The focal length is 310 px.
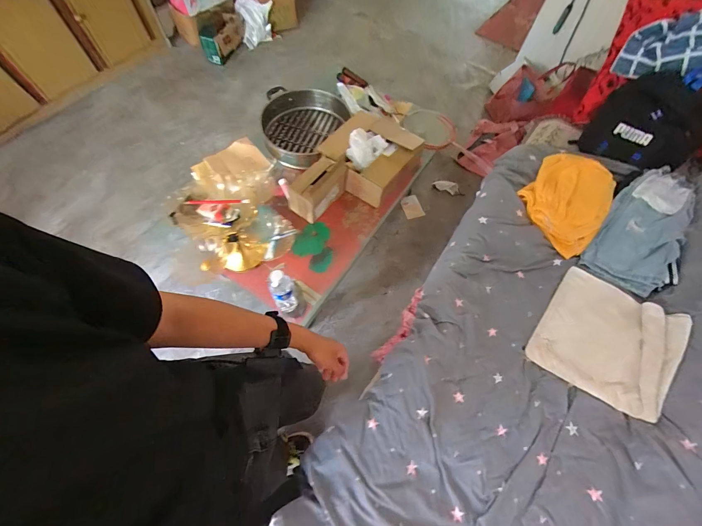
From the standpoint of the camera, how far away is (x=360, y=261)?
1.468 metres

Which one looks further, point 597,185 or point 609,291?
point 597,185

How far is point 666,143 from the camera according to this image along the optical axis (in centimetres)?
114.6

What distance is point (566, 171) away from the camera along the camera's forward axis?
1.136m

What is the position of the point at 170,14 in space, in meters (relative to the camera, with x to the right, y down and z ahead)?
(-1.097, -1.511, 1.912)

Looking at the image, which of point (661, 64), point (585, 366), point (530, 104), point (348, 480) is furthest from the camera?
point (530, 104)

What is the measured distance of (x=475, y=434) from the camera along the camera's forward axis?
83.1 cm

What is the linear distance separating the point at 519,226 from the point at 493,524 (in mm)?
867

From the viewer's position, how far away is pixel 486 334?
0.950m

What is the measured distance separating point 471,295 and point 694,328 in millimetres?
575

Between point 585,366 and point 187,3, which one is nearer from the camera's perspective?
point 585,366

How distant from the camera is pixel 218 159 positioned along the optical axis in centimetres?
124.1

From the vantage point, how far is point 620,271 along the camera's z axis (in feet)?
3.277

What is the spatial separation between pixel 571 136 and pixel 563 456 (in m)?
1.270

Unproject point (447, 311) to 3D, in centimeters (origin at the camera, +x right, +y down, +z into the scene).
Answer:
(28.6, 14.3, 93.4)

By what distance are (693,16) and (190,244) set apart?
183.6cm

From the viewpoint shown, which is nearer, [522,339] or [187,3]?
[522,339]

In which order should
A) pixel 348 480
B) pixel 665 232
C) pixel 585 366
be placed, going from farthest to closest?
1. pixel 665 232
2. pixel 585 366
3. pixel 348 480

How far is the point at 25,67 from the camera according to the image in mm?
1729

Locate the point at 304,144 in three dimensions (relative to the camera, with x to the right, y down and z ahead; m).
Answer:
(-0.195, -0.498, 1.329)

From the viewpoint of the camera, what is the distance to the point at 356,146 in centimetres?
109.6

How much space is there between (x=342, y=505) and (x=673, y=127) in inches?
64.10

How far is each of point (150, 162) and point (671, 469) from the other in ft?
7.305
